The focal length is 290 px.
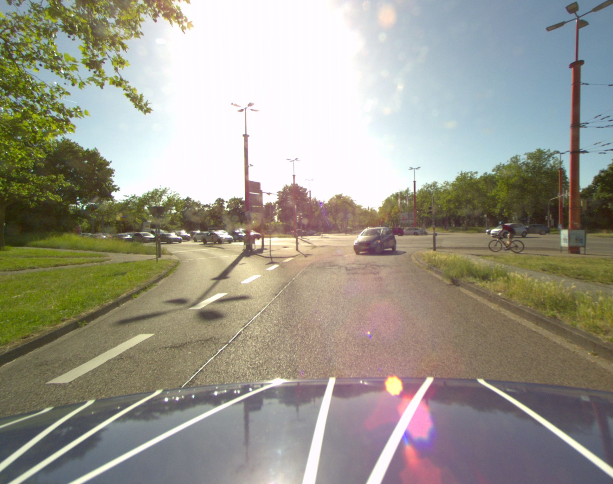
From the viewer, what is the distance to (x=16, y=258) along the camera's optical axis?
18.2m

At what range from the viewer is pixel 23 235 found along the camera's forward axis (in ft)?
96.9

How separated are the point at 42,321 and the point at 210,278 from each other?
5591 millimetres

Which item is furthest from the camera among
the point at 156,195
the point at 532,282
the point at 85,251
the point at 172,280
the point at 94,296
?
the point at 156,195

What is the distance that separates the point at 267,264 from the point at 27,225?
28.7 metres

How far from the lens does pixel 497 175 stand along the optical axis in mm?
73580

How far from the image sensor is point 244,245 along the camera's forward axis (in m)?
30.6

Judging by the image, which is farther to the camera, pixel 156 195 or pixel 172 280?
pixel 156 195

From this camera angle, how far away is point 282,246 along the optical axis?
1119 inches

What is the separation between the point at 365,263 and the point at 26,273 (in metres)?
15.4

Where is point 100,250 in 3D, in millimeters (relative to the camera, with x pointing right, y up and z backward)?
(-15759, -601, -24067)

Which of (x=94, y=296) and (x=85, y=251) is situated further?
(x=85, y=251)

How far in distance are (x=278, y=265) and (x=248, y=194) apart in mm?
13657

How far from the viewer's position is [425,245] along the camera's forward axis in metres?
24.9

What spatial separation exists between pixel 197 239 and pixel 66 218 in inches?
573

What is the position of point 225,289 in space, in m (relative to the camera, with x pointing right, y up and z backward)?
(-2.38, -1.41, -9.02)

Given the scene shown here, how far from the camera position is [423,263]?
11.1 metres

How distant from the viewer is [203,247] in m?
30.9

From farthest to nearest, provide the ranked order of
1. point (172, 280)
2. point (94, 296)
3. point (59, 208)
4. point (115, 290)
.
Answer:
point (59, 208)
point (172, 280)
point (115, 290)
point (94, 296)

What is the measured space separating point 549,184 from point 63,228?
257 feet

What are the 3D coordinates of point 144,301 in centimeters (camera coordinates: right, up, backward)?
(-414, -154, -800)

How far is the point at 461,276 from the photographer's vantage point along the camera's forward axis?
751cm

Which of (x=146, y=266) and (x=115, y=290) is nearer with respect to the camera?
(x=115, y=290)
